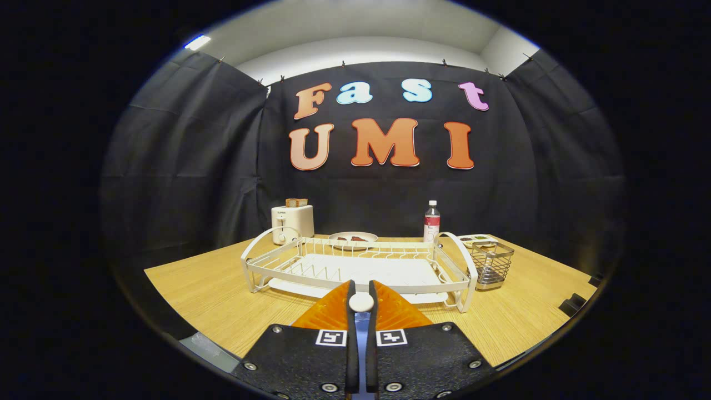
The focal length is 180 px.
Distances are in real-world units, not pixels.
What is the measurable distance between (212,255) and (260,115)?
1109 millimetres

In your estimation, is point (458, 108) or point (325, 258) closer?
point (325, 258)

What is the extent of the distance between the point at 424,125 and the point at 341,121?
46.4 centimetres

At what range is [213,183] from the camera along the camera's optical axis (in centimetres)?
74.9

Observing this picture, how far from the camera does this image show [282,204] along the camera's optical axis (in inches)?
40.06

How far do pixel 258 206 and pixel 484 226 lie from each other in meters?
1.334

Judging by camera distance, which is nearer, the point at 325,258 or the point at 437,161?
the point at 325,258

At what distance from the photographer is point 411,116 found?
2.786ft

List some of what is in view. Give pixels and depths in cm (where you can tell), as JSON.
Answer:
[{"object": "white toaster", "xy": [292, 223], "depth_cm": 62.5}, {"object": "metal wire basket", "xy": [492, 264]}, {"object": "slim spoon", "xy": [361, 303], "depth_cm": 9.9}, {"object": "small flat tray", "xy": [479, 240], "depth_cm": 61.1}, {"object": "water bottle", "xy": [431, 221]}, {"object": "white wire dish rack", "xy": [355, 266]}]

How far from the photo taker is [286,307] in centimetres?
25.0

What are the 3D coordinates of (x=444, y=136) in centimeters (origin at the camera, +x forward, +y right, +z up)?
(82.1, 45.3, 43.2)

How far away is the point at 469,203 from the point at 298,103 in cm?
125.2

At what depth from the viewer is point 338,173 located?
0.942m

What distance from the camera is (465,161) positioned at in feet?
2.647

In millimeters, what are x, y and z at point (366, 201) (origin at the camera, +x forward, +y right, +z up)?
(919, 39, 35)

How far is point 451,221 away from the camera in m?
0.835

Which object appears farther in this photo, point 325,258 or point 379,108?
point 379,108

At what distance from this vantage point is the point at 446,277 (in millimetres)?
328
